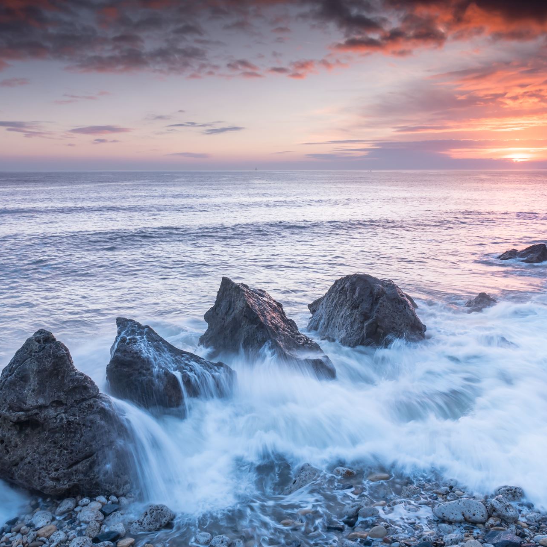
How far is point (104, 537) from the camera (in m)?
4.879
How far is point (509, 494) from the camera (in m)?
5.383
